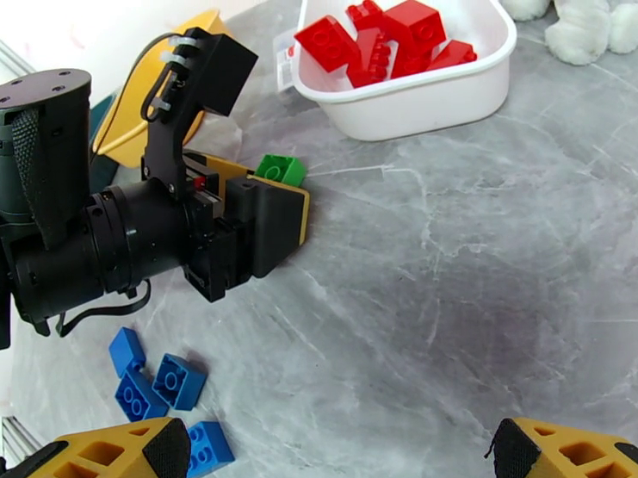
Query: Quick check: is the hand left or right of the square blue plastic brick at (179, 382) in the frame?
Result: right
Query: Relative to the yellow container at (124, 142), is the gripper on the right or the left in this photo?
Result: right
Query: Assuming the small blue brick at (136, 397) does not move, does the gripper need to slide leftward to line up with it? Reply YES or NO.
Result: YES
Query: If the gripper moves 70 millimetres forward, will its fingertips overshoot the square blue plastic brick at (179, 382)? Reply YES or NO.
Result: NO
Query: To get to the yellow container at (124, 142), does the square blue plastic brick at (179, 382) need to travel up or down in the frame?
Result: up
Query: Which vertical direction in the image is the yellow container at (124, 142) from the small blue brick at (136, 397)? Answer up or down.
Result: up
